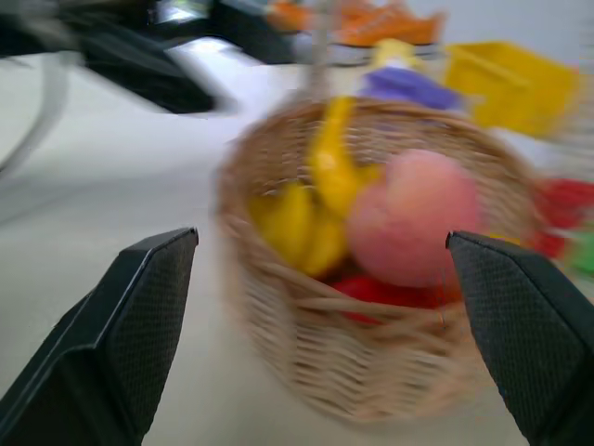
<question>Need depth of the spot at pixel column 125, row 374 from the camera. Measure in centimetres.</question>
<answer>6.2 centimetres</answer>
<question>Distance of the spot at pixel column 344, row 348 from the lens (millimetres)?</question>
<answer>151 millimetres</answer>
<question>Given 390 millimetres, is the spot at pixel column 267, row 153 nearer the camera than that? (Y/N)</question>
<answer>Y</answer>
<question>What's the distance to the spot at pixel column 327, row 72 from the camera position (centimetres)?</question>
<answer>25.2 centimetres</answer>
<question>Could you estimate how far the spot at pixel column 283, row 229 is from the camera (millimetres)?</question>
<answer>223 millimetres</answer>
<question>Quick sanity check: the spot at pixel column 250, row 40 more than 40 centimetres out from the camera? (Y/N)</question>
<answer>N</answer>
